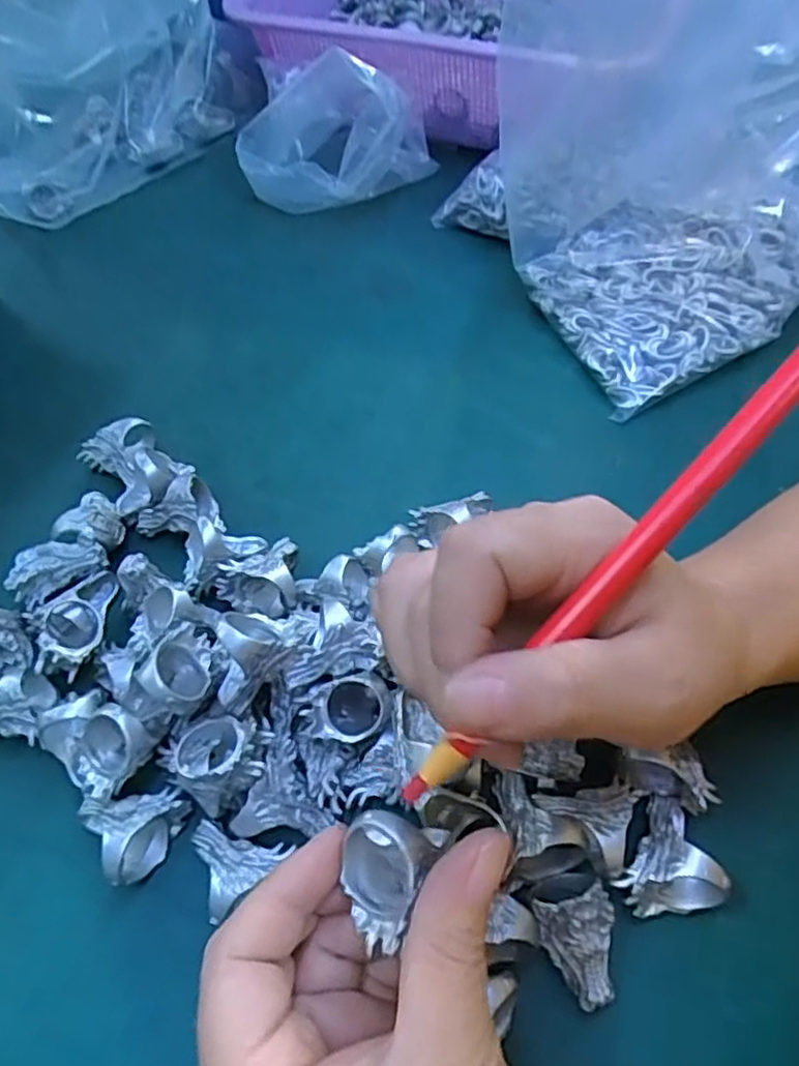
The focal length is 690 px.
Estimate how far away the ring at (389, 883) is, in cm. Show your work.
Endpoints: (422, 828), (369, 956)
Real size ≈ 3.7 cm
Size in pixels = √((422 − 369)² + (956 − 828)²) = 139 px
Distance = focal length × real size ÷ size in pixels = 690 × 3.7 ÷ 139 = 18.4 cm
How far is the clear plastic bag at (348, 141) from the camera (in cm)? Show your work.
Endpoints: (245, 178), (408, 96)
Real size ≈ 12.3 cm
Size in pixels = √((408 − 245)² + (178 − 96)²) = 182 px
Distance = focal length × real size ÷ size in pixels = 690 × 12.3 ÷ 182 = 46.6 cm
